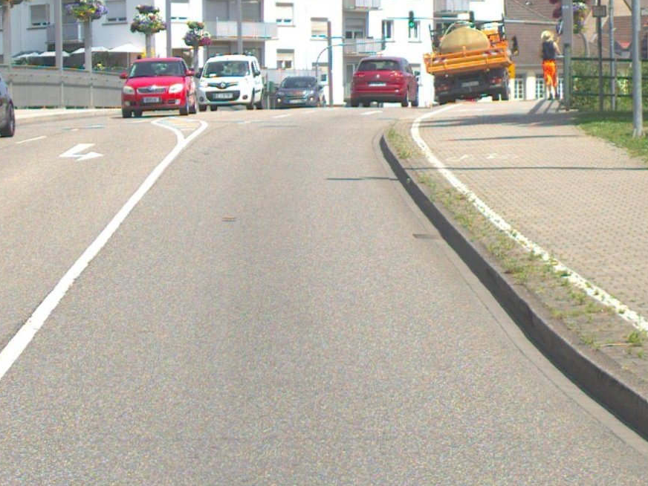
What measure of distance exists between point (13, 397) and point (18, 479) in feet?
8.64

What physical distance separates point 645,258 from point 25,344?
21.0ft

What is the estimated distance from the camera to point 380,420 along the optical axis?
41.1 ft

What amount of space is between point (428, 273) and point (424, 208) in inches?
278

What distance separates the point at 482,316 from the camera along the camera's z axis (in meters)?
17.6

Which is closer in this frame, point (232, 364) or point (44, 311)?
point (232, 364)

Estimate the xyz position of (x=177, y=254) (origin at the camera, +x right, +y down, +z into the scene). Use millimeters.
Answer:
(-1257, 100, 21961)

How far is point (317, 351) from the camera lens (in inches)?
612

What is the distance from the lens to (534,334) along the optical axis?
16.9 metres

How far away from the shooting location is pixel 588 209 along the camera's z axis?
82.8 ft

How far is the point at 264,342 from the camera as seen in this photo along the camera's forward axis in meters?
15.9

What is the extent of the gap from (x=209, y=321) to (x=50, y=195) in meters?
12.4

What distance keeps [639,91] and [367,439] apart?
3718 cm

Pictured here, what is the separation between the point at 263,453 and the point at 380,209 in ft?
52.9

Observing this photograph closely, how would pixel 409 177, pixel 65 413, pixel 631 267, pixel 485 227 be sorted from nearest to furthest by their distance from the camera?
pixel 65 413
pixel 631 267
pixel 485 227
pixel 409 177

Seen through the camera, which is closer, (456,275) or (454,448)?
(454,448)

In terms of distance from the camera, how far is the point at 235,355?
50.0ft

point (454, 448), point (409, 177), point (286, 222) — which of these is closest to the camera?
point (454, 448)

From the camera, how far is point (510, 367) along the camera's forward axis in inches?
585

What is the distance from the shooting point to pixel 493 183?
29.0 metres

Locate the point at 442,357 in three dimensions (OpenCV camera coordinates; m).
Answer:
(0.71, 0.69, 15.42)

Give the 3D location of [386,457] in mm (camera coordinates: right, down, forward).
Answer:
(278, 947, 11403)
